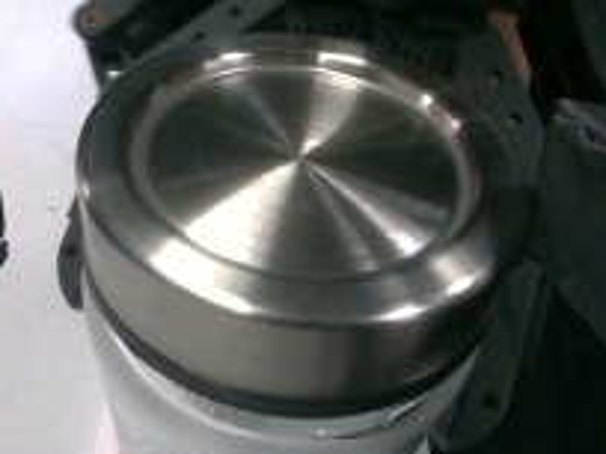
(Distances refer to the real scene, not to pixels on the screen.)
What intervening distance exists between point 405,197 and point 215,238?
1.15 inches

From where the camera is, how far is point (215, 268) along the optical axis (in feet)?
0.271

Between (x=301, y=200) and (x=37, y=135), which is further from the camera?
(x=37, y=135)

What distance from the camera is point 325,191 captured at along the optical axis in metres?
0.095

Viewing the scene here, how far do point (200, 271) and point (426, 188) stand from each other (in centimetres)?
3.7

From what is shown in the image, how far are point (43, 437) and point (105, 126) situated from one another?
153 millimetres

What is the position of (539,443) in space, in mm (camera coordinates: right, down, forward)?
(86, 80, 256)

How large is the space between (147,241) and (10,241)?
19.3 cm

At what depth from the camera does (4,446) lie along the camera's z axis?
20.4cm

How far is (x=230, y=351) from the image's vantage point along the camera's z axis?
0.083 metres

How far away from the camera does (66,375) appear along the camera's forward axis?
223 mm

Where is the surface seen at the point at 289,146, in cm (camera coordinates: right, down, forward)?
(-0.2, -1.3, 10.0)

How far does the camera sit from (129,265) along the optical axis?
8.3cm

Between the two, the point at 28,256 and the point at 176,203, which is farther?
the point at 28,256

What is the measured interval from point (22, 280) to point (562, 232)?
0.206m

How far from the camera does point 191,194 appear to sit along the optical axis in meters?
0.091

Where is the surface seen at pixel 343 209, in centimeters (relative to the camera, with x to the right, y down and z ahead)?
(0.5, -0.3, 9.3)

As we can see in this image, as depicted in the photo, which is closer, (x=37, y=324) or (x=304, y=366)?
(x=304, y=366)

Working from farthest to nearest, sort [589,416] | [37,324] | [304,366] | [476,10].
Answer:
[589,416], [37,324], [476,10], [304,366]

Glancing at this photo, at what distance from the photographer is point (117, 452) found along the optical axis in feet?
0.697

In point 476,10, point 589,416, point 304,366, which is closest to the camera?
point 304,366

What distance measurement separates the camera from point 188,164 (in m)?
0.095

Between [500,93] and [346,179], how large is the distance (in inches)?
2.36
